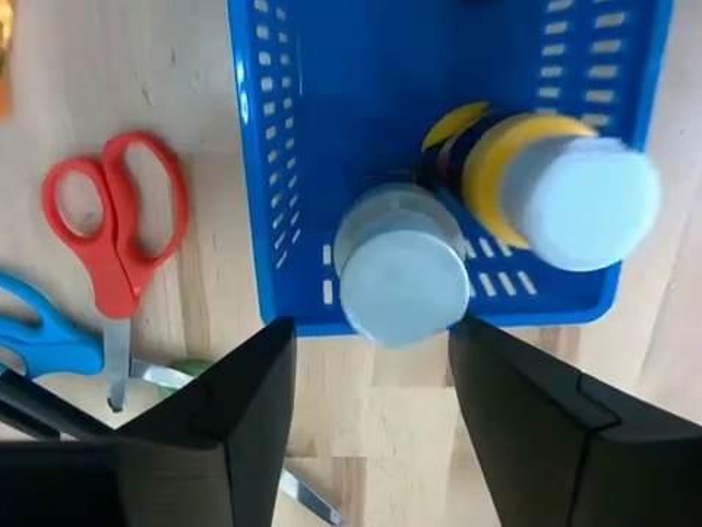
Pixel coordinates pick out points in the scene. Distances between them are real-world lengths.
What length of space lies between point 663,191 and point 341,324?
0.15m

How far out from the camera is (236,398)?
69mm

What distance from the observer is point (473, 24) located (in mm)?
175

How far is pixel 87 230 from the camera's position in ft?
0.64

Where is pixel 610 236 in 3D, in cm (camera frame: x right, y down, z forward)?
(5.3, -0.6, 9.9)

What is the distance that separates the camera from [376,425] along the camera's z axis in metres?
0.24

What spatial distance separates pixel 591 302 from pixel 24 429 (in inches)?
10.05

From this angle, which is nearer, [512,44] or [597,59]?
[597,59]

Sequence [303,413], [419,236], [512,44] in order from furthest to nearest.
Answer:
[303,413] → [512,44] → [419,236]

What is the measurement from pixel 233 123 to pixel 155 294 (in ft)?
0.27

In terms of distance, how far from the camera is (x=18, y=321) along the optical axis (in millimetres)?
208

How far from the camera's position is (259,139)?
0.13 m

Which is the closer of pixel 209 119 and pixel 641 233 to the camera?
pixel 641 233

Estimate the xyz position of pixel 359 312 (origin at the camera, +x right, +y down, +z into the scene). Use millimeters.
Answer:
(2, 10, 99)

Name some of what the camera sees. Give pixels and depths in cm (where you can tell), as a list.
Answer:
- white cap (560, 192): 9.6 cm
- blue basket (256, 176): 13.5 cm
- pale cap (402, 278)

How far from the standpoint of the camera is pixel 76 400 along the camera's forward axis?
22.8 centimetres

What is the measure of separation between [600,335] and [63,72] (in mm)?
254

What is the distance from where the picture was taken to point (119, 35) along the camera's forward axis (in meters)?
0.17
